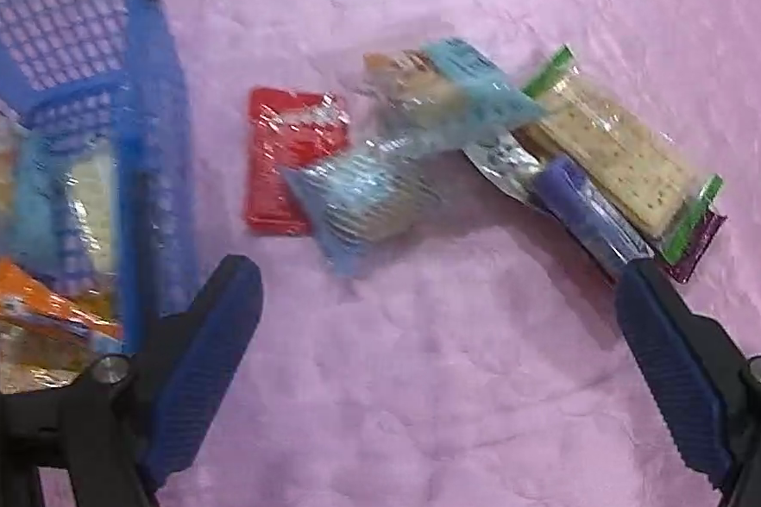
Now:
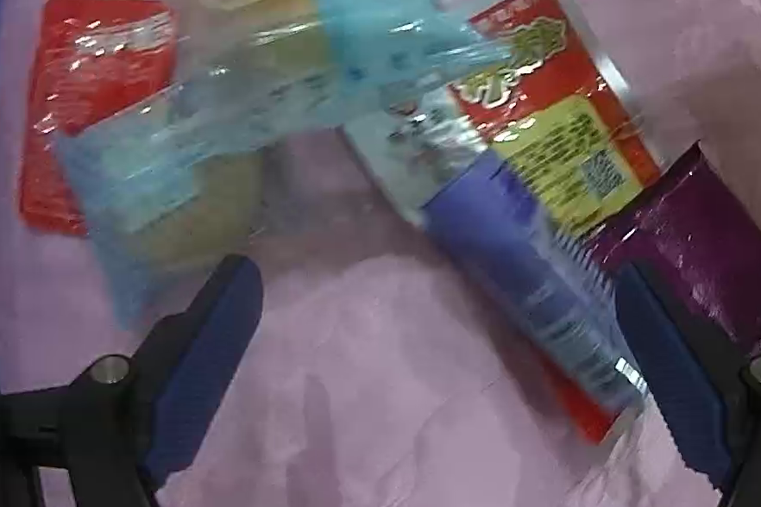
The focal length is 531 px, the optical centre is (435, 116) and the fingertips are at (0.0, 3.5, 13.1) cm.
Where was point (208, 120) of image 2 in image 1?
[392, 152]
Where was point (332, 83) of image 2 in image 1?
[468, 121]
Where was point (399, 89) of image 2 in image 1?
[496, 126]
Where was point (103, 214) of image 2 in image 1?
[333, 208]
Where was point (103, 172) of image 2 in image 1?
[330, 184]
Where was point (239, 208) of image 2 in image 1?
[413, 198]
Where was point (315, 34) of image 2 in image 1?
[457, 97]
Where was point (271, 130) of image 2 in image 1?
[433, 150]
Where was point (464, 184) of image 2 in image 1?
[546, 173]
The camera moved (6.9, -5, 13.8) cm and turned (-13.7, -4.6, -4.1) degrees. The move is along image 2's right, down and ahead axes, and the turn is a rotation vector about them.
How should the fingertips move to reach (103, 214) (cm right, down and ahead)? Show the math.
Match in image 1: (333, 208)
Lens distortion: too large to triangulate
Depth by eye ≈ 13.6 cm
Right of the camera ≈ -10.1 cm
Down from the camera ≈ 3.0 cm
From the fingertips = (right, down, depth) - fingertips = (-10.1, 3.0, 13.6) - (0.0, 3.5, 13.1) = (-10.1, -0.5, 0.5) cm
Between the fingers? no
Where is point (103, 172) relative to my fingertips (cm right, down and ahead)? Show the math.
Match in image 1: (330, 184)
Lens distortion: too large to triangulate
Depth by eye ≈ 13.8 cm
Right of the camera ≈ -10.1 cm
Down from the camera ≈ 1.7 cm
From the fingertips = (right, down, depth) - fingertips = (-10.1, 1.7, 13.8) - (0.0, 3.5, 13.1) = (-10.1, -1.8, 0.7) cm
Between the fingers? no
